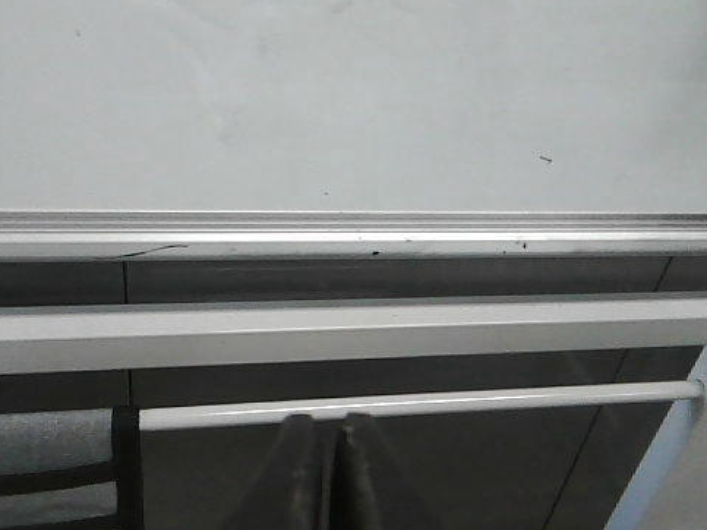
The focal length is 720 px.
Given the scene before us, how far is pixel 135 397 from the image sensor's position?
31.9 cm

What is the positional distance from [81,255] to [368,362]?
138 mm

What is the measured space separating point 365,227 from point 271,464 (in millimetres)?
193

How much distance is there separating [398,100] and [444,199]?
0.159ft

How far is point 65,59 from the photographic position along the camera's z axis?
0.22 m

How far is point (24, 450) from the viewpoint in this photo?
0.31 meters

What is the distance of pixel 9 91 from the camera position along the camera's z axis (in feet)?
0.73

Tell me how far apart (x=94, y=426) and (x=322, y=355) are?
0.11 metres

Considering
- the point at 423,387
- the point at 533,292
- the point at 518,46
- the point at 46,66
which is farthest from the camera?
the point at 423,387

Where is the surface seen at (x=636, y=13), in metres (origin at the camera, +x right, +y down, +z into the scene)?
(0.096, -0.086, 0.251)

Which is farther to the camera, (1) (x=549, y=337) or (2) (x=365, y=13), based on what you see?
(1) (x=549, y=337)

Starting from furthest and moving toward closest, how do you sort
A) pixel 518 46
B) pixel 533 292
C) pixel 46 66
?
pixel 533 292
pixel 518 46
pixel 46 66

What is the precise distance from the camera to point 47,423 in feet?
1.02

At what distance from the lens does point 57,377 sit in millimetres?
300

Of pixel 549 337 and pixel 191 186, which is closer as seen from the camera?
pixel 191 186

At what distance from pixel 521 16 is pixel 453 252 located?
94mm

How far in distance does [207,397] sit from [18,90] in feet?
0.53

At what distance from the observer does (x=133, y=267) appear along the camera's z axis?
0.887 feet

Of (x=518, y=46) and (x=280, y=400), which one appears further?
(x=280, y=400)

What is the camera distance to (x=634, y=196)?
0.989 feet

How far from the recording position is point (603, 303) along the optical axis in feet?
1.12

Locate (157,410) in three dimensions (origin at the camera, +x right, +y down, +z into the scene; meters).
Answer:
(-0.089, 0.066, 0.325)

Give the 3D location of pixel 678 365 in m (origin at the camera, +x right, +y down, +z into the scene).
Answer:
(0.169, 0.052, 0.385)
